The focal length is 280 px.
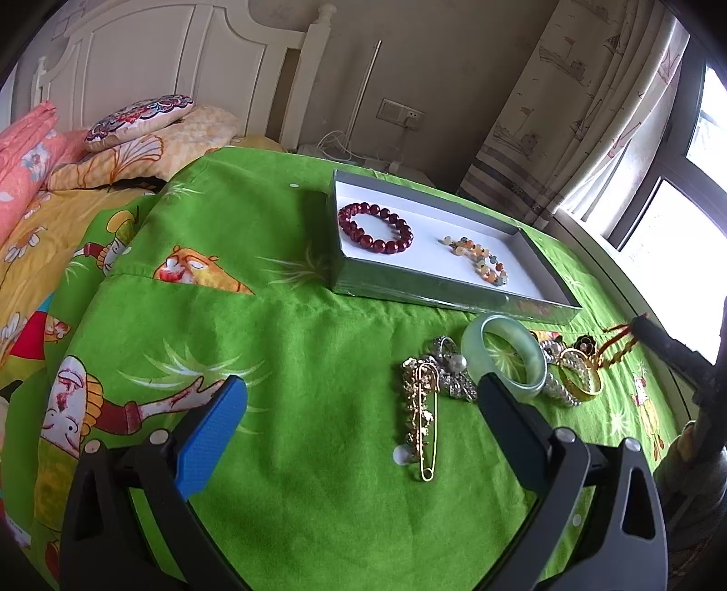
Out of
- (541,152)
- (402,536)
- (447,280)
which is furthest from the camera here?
(541,152)

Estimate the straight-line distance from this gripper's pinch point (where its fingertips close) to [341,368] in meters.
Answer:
0.027

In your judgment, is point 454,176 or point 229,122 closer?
point 229,122

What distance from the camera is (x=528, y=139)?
667 mm

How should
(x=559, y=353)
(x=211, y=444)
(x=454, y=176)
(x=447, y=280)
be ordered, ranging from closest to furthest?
(x=211, y=444), (x=447, y=280), (x=559, y=353), (x=454, y=176)

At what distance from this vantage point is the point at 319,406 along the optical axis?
0.135 metres

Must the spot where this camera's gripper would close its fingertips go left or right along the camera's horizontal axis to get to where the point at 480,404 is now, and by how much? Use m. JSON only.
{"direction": "right", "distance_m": 0.049}

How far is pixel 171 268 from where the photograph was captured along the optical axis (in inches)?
6.21

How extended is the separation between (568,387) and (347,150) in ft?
3.160

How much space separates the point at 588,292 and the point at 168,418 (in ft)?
1.950

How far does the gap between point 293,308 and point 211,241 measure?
3.64 inches

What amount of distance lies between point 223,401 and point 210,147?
2.546 ft

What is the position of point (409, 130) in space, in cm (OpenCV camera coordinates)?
(18.6, -66.0, 94.1)

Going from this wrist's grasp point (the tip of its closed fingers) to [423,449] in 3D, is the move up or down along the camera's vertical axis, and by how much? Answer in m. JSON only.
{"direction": "down", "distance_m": 0.046}

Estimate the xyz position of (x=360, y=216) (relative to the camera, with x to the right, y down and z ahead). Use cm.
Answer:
(-0.2, -8.6, 28.2)

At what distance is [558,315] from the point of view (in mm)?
253

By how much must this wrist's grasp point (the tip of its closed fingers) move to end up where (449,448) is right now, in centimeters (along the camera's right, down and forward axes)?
(5.0, 4.9, 0.6)

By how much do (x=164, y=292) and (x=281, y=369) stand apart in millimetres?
92

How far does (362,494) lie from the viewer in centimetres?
10.8

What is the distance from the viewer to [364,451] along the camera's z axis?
12.4 cm

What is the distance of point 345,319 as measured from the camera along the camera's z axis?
18.1 centimetres

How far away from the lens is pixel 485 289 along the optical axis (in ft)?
0.679

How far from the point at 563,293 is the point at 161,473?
1.284 feet

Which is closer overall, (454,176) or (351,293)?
(351,293)

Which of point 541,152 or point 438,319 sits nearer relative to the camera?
point 438,319

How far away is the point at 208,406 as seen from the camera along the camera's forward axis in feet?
0.267

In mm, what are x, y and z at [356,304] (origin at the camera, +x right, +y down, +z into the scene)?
(-4, 3, 194)
